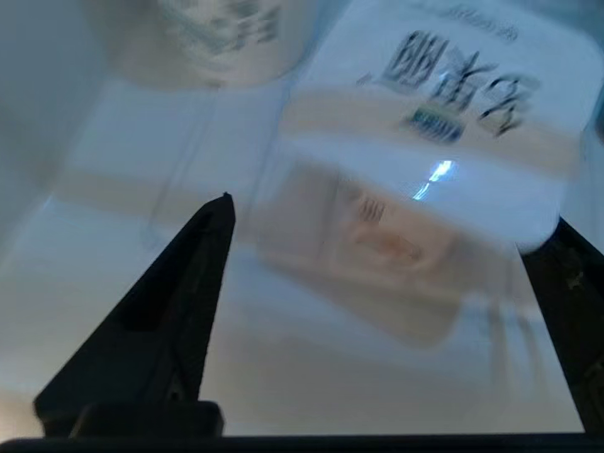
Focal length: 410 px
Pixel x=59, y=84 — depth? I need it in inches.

About 6.1 inches.

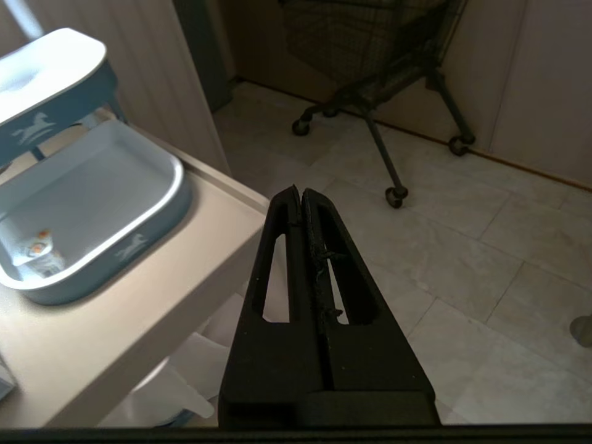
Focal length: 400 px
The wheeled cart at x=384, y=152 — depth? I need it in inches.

About 70.2 inches.

